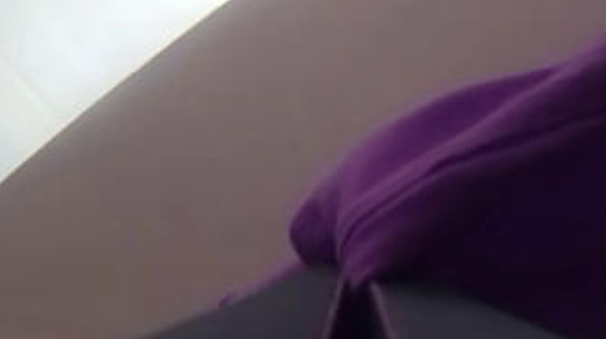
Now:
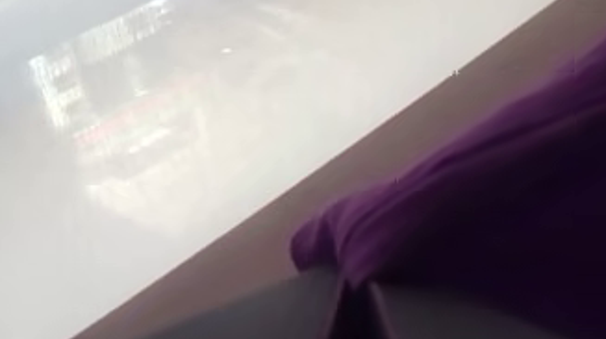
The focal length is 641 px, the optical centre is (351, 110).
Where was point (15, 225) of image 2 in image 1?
out of view
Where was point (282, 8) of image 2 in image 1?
out of view
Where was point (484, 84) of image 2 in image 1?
out of view
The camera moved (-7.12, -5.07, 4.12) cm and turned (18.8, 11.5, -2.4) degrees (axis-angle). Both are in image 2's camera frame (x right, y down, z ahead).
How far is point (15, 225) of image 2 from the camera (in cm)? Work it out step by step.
Same point in image 1: out of view, so can't triangulate
Depth ~ 53.3 cm
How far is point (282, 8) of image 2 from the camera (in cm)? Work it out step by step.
Same point in image 1: out of view, so can't triangulate
Depth ~ 68.5 cm
